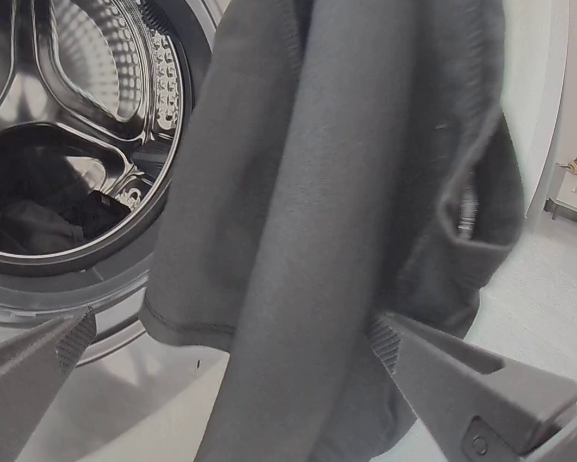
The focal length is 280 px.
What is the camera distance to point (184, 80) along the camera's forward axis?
0.927ft

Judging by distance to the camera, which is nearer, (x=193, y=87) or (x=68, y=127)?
(x=193, y=87)

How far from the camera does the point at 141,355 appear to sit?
0.315 meters

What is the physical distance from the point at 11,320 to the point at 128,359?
16.0cm

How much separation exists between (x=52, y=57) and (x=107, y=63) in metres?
0.110

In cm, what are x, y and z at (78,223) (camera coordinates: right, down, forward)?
(-32.0, 0.2, 36.2)

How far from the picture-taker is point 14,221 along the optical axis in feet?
0.908

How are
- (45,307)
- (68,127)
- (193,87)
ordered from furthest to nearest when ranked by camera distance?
(68,127) → (193,87) → (45,307)

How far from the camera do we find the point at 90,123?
385 millimetres

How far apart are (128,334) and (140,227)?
126 mm

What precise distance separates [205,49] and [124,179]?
0.372 metres

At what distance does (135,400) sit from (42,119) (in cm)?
44.9

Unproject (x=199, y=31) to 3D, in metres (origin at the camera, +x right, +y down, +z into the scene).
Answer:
(-0.075, -0.181, 0.206)

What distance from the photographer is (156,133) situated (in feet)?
1.615

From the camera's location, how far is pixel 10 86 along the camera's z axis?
232 mm

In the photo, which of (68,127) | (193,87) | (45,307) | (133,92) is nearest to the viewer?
(45,307)

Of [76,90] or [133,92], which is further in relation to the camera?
[133,92]

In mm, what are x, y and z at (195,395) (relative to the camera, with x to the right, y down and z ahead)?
(-152, 305, 471)

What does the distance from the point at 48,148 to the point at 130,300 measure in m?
0.308

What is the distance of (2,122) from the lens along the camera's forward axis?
24.8 centimetres

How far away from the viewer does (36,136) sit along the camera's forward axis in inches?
12.12

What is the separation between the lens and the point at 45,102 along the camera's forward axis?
0.964 feet
